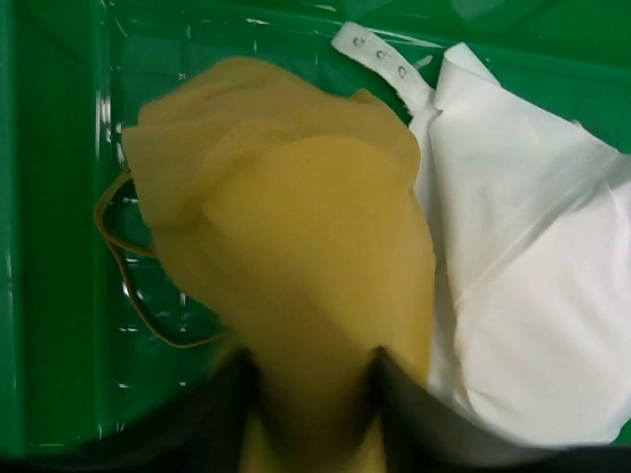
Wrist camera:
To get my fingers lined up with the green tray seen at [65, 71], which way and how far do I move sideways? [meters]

0.084 to the left

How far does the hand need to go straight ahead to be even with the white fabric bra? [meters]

0.050

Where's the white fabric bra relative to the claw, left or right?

right

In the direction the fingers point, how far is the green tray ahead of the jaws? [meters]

0.069

